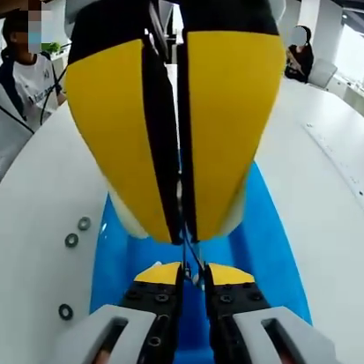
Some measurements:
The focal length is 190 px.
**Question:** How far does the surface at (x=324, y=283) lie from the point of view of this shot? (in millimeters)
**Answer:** Its depth is about 121 mm.

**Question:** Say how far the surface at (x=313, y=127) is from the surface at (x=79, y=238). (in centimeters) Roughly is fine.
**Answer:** Around 47 cm, point to point.

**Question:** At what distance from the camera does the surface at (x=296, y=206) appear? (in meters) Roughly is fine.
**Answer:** Maybe 0.19 m.

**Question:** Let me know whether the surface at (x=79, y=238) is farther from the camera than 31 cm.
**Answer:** no

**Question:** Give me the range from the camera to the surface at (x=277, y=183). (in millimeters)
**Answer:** The depth is 212 mm.

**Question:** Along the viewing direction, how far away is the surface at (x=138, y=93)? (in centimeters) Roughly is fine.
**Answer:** I'd say 3 cm.

